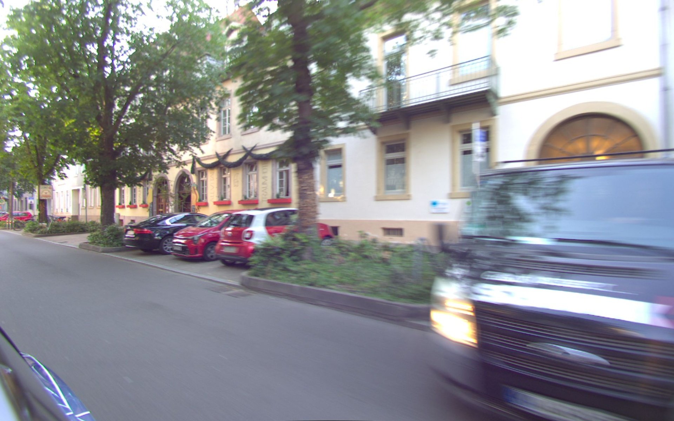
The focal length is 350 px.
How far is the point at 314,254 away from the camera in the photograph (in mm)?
7187

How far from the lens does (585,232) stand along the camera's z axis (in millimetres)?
2553

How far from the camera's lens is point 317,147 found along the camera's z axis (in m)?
7.26

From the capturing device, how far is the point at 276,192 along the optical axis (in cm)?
1685

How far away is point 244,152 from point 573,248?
17.3m

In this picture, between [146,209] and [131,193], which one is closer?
[146,209]

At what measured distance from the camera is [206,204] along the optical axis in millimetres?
20526

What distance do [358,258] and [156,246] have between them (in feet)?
23.6

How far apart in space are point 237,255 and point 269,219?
119 centimetres

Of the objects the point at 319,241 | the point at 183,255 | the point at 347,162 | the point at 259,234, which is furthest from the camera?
the point at 347,162

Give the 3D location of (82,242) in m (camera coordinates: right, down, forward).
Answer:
(-12.00, 1.56, 16.86)

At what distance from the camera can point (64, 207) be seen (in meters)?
41.0

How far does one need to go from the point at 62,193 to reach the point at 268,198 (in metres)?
38.9

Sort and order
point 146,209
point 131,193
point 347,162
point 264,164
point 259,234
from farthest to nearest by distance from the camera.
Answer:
point 131,193
point 146,209
point 264,164
point 347,162
point 259,234

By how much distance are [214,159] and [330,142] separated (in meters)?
15.2

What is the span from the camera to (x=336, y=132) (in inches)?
255

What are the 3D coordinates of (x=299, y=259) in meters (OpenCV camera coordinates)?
(-0.67, 1.01, 7.30)

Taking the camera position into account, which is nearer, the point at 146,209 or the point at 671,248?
the point at 671,248

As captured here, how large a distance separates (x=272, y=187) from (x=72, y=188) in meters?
33.7

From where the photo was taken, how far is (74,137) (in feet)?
41.2

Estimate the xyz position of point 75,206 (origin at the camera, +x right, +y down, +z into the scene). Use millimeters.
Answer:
(-28746, -294, 39294)

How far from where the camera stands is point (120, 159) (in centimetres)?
1350

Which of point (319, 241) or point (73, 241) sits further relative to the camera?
point (73, 241)
